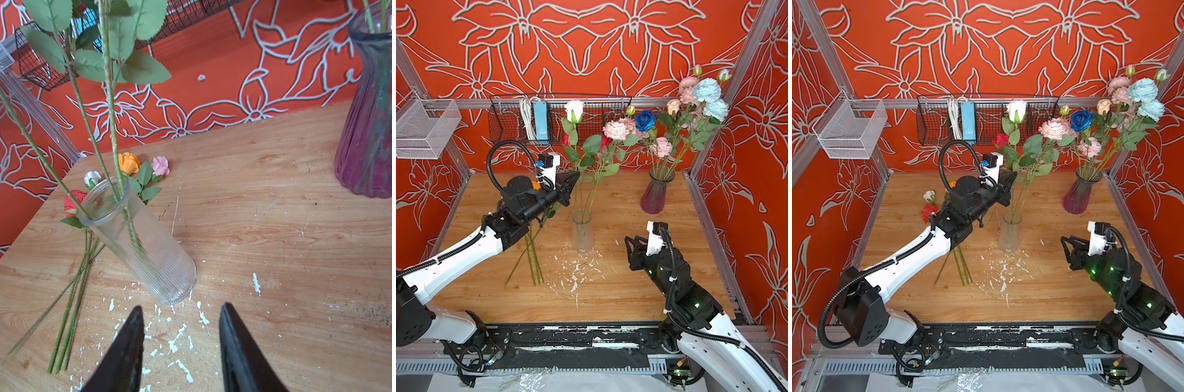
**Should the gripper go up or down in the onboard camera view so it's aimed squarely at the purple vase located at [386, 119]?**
up

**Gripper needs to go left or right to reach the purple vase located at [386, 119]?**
right

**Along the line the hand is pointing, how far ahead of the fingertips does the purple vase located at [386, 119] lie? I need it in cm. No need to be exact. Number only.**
20

